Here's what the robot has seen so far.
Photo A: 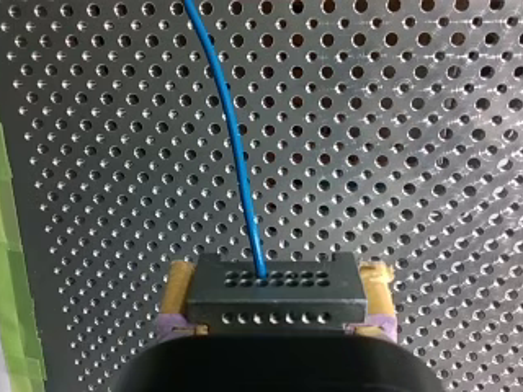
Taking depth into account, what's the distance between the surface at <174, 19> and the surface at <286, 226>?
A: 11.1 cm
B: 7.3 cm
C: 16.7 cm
C
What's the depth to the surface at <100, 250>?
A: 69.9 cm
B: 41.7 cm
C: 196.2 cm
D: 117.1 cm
B
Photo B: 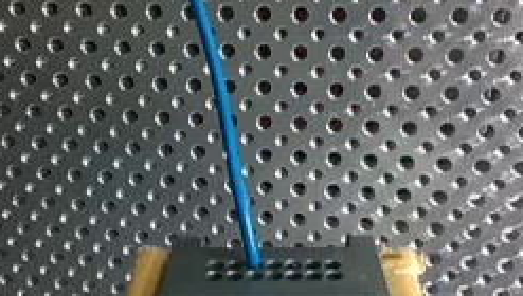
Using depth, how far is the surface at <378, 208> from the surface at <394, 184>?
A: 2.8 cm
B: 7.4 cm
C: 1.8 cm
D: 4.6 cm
C
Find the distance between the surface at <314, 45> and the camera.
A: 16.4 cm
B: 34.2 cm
B
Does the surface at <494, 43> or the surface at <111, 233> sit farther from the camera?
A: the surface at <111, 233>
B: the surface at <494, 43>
A
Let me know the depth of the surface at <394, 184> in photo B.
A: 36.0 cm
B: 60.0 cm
A
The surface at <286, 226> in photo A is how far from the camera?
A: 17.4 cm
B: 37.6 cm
B
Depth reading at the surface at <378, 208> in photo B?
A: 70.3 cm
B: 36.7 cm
B
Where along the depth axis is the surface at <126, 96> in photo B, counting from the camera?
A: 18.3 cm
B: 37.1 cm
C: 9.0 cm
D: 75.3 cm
B
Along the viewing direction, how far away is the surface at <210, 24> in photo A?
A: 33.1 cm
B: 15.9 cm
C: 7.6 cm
A
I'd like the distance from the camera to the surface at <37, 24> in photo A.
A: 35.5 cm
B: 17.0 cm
A
